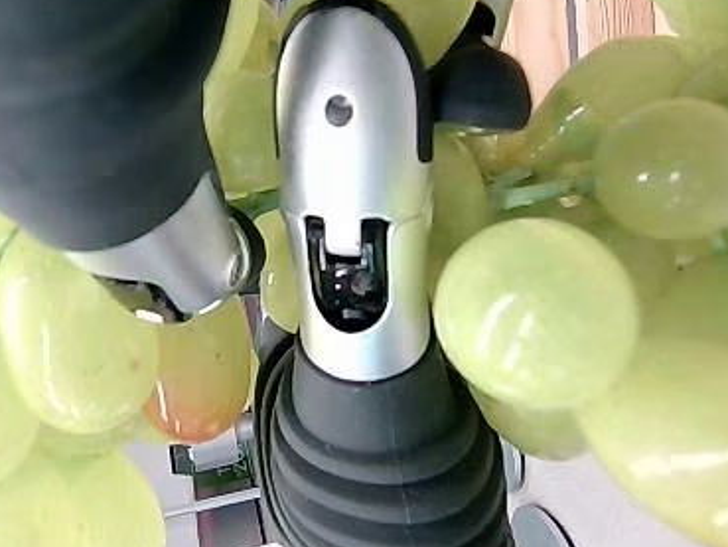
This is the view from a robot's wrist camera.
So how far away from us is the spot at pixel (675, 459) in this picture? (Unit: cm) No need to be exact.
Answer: Around 9 cm
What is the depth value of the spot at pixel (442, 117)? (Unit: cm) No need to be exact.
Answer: Around 10 cm
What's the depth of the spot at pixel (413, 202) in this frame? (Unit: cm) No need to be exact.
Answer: Around 10 cm
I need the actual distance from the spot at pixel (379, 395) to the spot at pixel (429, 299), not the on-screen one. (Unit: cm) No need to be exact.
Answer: Around 2 cm
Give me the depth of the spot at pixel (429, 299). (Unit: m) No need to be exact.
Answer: Around 0.12 m
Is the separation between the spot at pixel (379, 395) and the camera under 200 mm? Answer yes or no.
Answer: Yes
